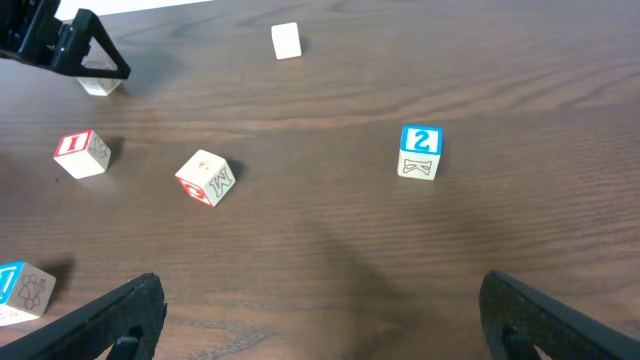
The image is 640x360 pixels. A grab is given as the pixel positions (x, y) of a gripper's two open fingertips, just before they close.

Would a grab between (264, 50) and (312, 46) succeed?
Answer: Yes

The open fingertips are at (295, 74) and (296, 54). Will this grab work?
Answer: No

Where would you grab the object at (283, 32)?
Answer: [[262, 50], [313, 43]]

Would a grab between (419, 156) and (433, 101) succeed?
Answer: No

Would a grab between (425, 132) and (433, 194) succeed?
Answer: Yes

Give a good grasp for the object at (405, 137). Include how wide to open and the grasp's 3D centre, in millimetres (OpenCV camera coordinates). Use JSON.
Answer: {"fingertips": [[386, 156], [451, 164]], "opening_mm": 51, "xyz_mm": [82, -15, 264]}

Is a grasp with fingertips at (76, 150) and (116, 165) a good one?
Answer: Yes

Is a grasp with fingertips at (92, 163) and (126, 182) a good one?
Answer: No

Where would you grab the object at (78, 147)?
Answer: [[54, 170], [125, 153]]

